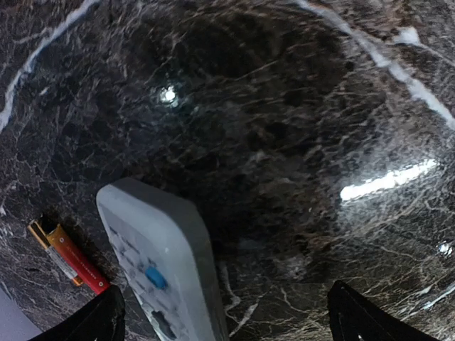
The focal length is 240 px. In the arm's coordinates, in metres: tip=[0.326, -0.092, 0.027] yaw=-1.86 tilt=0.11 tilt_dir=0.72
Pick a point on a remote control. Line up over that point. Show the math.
Remote control: pixel (155, 229)
Going straight down, the gripper lands at: (229, 281)
Error right in the picture ≈ -0.016 m
Error up in the picture ≈ 0.050 m
Picture right, in the arm's axes = (cos(yaw), sin(yaw)) = (cos(-1.86), sin(-1.86)) = (-0.285, -0.958)
Picture up, in the arm's axes = (-sin(yaw), cos(yaw)) = (0.958, -0.285)
Move = error right × picture right + error up × picture up = -0.016 × (-0.285, -0.958) + 0.050 × (0.958, -0.285) = (0.052, 0.001) m
Target = tip + move = (0.326, -0.092) + (0.052, 0.001) = (0.378, -0.091) m
Distance to move = √(0.052² + 0.001²) = 0.052 m
Lined up before moving (within 0.02 m)? 0.052 ≥ 0.02, so no
